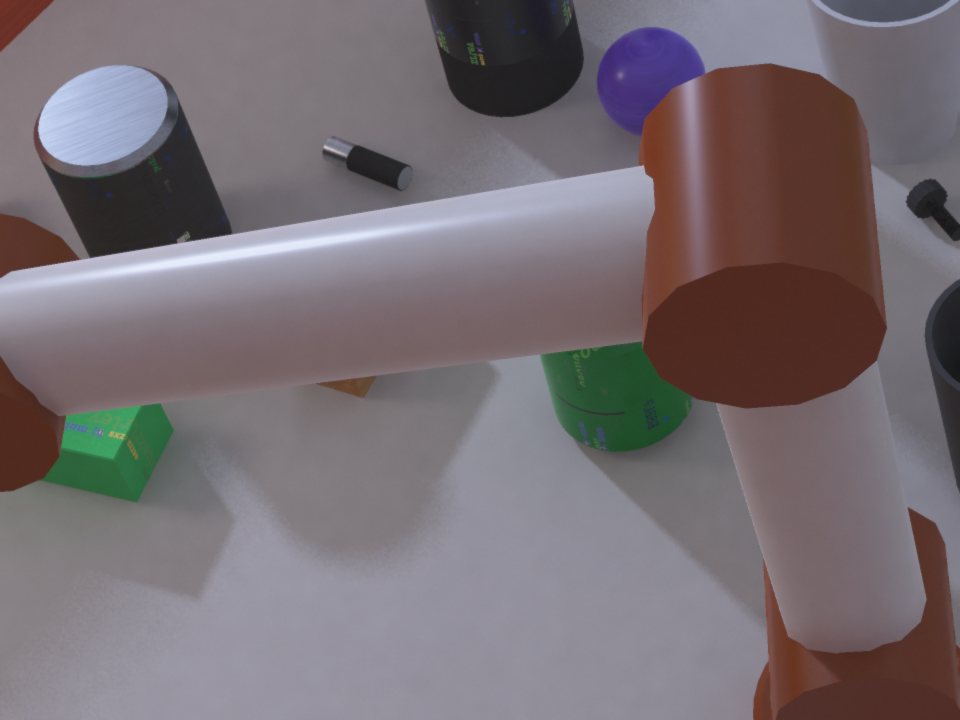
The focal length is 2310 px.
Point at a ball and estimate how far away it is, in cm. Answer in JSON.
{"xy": [644, 73], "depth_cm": 116.9}
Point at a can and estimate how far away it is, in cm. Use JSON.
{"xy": [127, 162], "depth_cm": 111.9}
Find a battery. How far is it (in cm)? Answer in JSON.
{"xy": [367, 163], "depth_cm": 122.0}
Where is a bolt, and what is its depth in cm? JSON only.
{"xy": [932, 205], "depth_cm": 113.5}
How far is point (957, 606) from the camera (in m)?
1.017
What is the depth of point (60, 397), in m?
0.825
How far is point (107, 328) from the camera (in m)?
0.801
